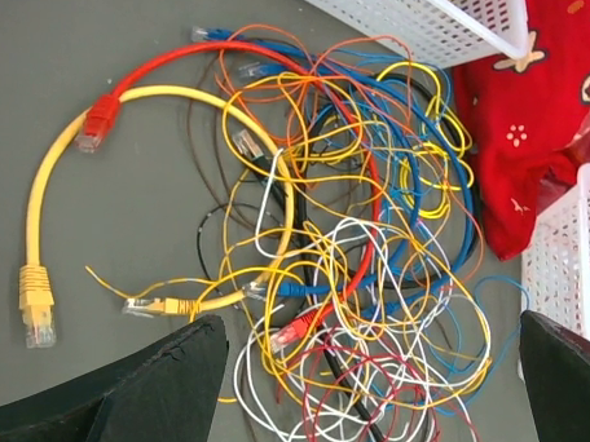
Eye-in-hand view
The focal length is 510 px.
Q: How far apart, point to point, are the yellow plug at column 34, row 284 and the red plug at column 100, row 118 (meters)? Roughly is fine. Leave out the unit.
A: 0.11
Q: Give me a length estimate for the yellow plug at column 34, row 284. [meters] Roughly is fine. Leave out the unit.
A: 0.04
